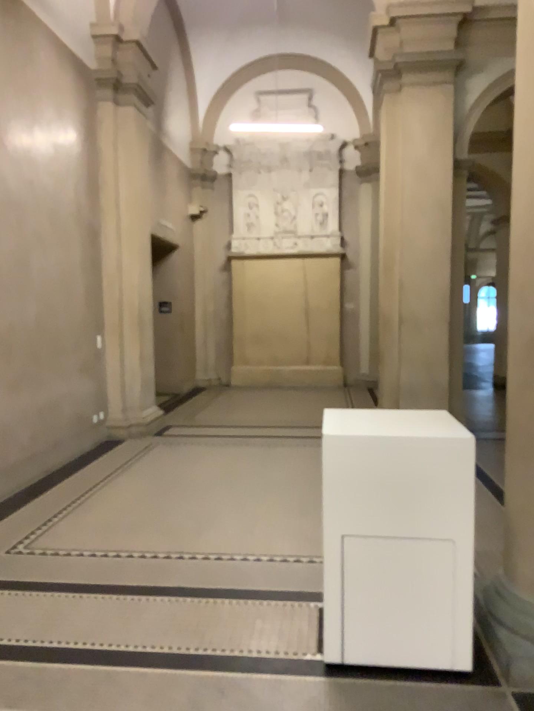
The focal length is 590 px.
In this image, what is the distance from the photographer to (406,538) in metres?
2.38

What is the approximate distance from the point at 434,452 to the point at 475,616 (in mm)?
848

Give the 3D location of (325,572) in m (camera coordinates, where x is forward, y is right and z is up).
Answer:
(2.42, 0.24, -0.90)

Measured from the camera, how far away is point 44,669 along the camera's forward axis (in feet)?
8.01

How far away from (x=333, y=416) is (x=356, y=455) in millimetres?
282

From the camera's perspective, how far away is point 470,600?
93.8 inches

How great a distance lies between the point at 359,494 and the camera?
93.8 inches

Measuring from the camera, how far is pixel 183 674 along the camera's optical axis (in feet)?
8.00

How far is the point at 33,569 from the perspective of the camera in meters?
3.40

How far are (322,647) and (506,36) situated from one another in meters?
2.83

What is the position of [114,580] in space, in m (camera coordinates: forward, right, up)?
(3.24, -0.85, -1.25)

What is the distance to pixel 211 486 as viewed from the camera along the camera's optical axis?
16.1 ft

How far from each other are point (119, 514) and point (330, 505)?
2.37 m

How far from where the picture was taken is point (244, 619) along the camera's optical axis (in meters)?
2.83

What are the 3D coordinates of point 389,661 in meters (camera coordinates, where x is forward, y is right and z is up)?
(2.42, 0.50, -1.27)

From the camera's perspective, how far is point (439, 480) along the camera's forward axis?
2348 mm
